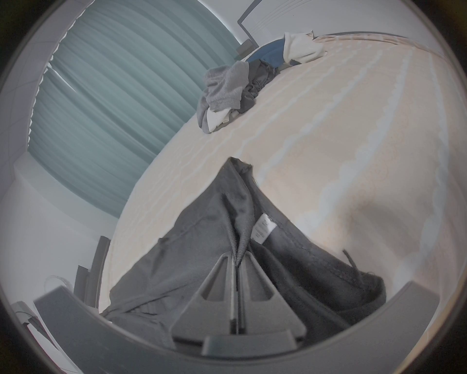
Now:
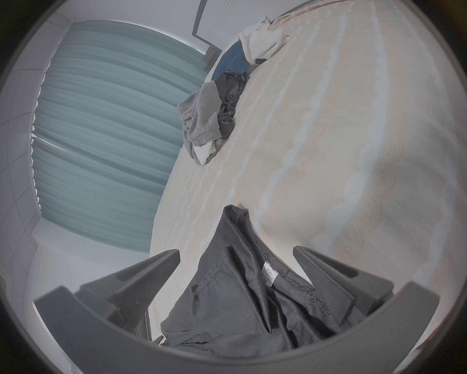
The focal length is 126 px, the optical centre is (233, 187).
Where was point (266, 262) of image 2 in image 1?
[264, 213]
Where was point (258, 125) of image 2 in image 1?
[280, 105]
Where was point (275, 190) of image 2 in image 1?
[287, 149]
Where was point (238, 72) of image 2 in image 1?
[271, 65]
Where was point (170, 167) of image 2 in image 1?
[168, 139]
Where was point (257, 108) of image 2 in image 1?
[282, 94]
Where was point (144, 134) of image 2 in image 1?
[155, 97]
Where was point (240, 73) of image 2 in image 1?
[273, 66]
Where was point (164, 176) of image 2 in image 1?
[159, 145]
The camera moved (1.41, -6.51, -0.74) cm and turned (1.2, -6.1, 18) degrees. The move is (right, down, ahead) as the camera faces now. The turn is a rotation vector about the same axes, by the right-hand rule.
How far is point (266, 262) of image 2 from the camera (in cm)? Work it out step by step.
Same point in image 1: (264, 213)
Lens distortion: too large to triangulate
Depth by eye ≈ 11.8 cm
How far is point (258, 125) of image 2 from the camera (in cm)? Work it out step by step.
Same point in image 1: (280, 105)
Lens distortion: too large to triangulate
Depth by eye ≈ 21.0 cm
